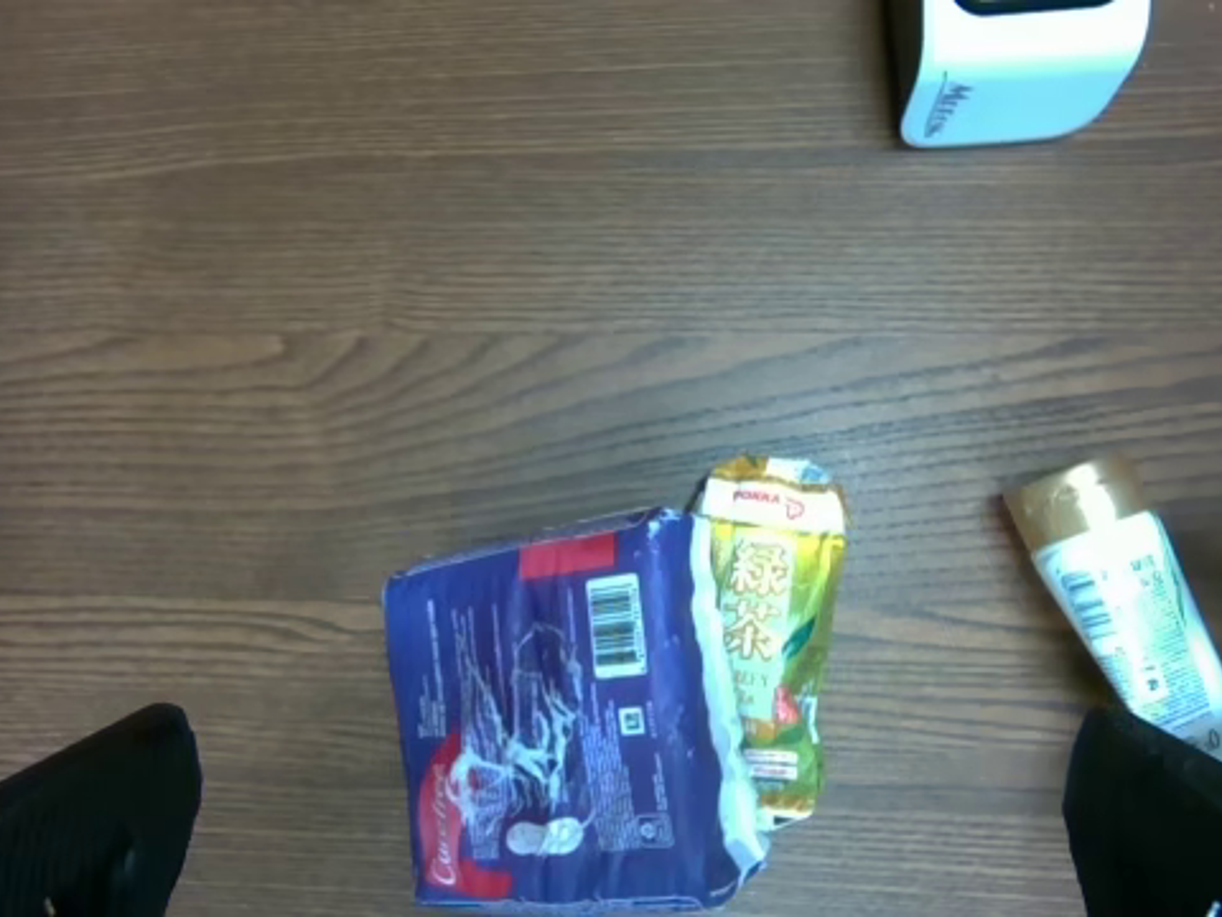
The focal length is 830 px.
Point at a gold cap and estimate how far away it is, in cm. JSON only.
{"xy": [1075, 500], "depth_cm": 31.7}
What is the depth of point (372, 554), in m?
0.370
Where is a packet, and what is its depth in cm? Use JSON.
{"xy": [770, 505], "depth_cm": 32.6}
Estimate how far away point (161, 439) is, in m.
0.384
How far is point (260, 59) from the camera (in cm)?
41.2
